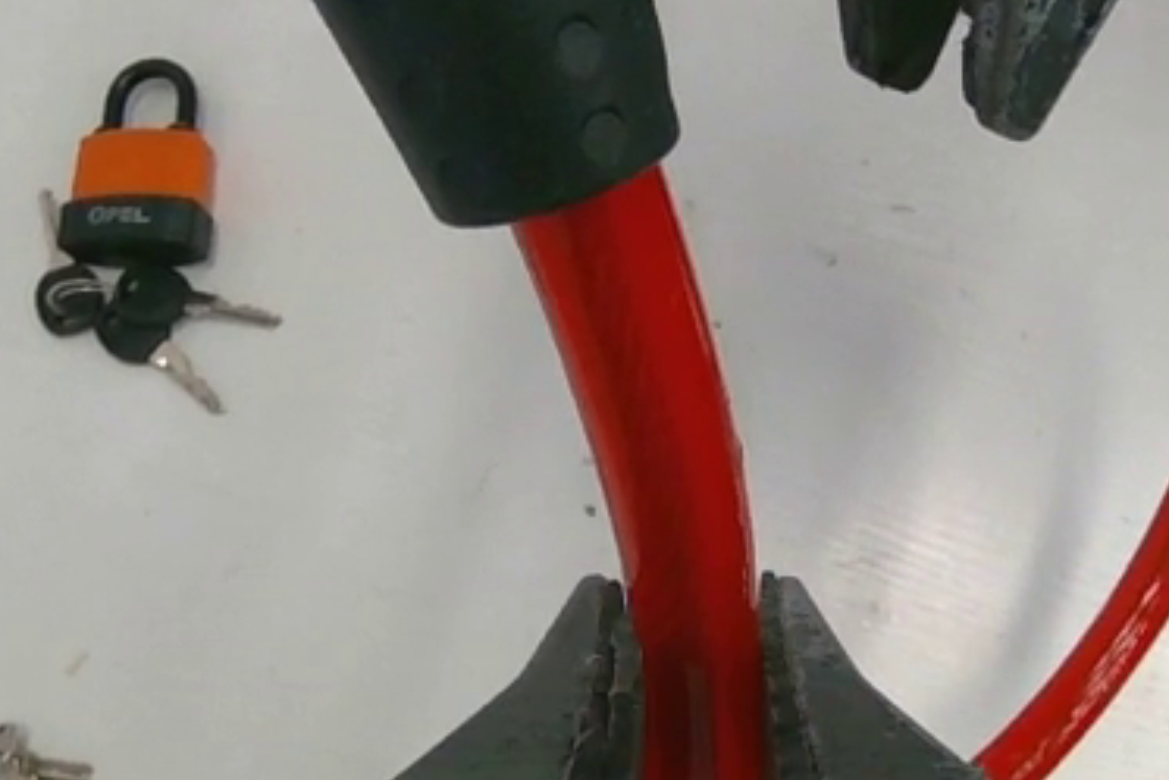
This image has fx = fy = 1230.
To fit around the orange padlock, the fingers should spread 0.043 m.
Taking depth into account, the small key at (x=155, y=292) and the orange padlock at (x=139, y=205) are 0.029 m apart.
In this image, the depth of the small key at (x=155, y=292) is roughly 0.403 m.
